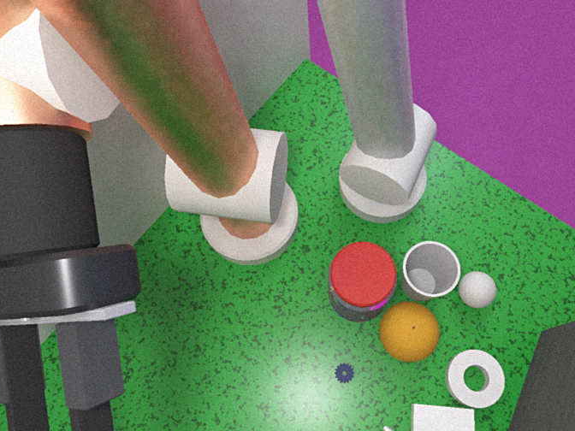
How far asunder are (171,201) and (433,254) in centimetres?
32.5

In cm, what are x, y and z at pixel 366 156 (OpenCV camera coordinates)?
(9.3, -6.9, 58.3)

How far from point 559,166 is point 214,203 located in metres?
1.327

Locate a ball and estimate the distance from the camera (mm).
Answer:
(477,289), 618 mm

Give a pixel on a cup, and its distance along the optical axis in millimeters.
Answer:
[429, 271], 670 millimeters

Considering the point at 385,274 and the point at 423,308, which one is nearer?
the point at 385,274

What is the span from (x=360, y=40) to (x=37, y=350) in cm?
32.8

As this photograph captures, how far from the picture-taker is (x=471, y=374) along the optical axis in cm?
62.8

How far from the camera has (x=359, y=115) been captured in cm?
51.2

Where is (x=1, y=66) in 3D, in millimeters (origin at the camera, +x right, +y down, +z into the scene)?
(-148, -77, 268)

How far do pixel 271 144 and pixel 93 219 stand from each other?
0.817 feet

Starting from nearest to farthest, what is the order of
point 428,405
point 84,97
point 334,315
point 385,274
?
point 84,97 < point 385,274 < point 428,405 < point 334,315

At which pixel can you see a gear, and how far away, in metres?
[344,369], 0.631 metres

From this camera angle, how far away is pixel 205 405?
64.4 cm

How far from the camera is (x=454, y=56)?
1651 mm

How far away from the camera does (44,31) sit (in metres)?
0.258

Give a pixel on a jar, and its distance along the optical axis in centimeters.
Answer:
[361, 281], 56.2 centimeters

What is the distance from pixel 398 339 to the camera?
59.0cm

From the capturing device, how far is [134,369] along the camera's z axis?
2.190 ft

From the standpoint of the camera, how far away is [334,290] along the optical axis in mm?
578
